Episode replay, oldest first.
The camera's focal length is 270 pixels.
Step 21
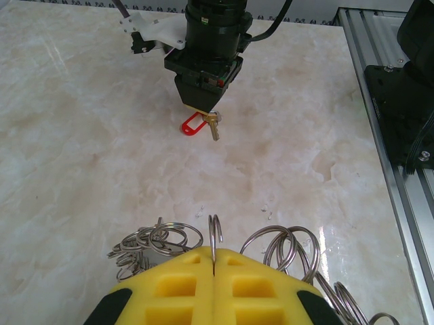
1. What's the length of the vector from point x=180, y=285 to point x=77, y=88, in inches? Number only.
16.6
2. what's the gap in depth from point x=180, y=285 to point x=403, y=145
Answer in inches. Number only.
10.5
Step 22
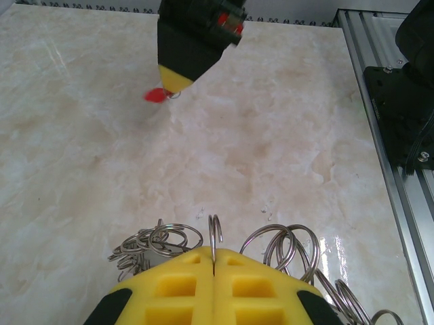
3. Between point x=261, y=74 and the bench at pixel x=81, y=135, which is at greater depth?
point x=261, y=74
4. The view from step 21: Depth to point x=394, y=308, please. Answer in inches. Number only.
9.5
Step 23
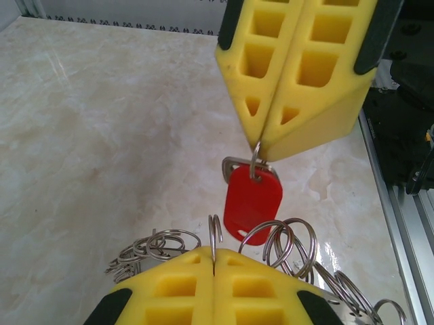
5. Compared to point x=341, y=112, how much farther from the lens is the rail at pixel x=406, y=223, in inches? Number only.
8.8
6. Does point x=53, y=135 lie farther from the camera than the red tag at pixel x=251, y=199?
Yes.
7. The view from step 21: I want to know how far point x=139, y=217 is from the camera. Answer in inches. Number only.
11.4
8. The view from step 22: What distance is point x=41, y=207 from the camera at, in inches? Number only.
11.8
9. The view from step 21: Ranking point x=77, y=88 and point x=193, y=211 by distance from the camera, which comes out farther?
point x=77, y=88
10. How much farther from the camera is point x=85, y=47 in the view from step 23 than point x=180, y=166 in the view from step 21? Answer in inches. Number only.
7.7
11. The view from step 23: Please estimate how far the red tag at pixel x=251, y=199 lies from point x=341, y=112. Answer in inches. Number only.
1.9
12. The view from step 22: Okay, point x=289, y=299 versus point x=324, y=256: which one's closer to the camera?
point x=289, y=299
